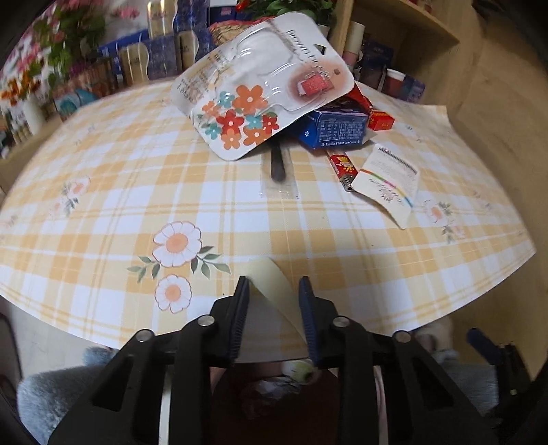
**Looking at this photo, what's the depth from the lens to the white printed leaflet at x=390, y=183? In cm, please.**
It's roughly 18.6 centimeters from the lens.

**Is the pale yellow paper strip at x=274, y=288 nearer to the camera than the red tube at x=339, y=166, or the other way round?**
The pale yellow paper strip is closer to the camera.

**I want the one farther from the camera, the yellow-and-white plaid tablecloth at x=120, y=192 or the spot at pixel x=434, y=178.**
The spot at pixel x=434, y=178 is the farther one.

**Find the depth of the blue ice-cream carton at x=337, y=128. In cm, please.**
Somewhere near 19.9 centimeters.

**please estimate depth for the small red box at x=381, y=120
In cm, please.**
Depth: 27.8 centimeters.

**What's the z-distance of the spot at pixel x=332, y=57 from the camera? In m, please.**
That's 0.154 meters.

